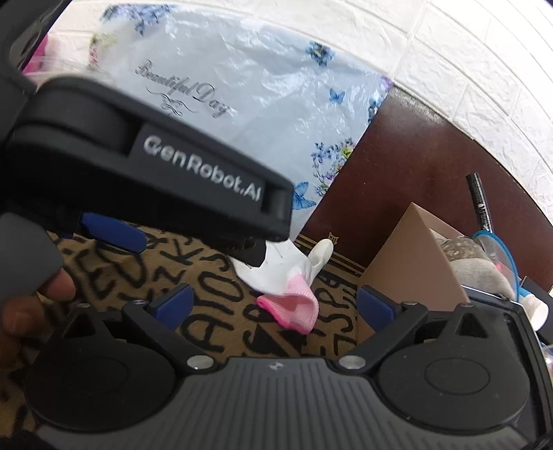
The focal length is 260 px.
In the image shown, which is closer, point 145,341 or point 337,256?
point 145,341

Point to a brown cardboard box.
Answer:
(414, 263)

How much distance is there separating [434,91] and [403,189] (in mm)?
146

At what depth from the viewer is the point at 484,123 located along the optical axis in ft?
0.837

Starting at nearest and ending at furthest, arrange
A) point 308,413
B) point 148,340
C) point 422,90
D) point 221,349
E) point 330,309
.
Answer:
point 308,413, point 148,340, point 221,349, point 330,309, point 422,90

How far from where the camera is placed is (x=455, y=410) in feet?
0.104

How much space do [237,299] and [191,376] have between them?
0.368ft

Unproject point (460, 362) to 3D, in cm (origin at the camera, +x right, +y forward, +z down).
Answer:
(4.7, 4.7, 3.5)

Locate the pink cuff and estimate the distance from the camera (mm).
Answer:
(293, 305), 163 mm

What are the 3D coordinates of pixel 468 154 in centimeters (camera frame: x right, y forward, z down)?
(24.8, 25.6, -9.5)

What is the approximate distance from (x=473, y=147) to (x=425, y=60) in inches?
5.21

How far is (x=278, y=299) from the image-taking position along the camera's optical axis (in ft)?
0.550

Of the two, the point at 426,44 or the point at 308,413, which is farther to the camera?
the point at 426,44

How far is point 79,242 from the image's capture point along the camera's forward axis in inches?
5.20

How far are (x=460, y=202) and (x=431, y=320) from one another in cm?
28.4

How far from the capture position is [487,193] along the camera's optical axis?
26.7 centimetres

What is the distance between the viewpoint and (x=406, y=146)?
0.886 feet

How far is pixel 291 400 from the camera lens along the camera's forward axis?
44 mm

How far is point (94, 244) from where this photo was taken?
0.138 m
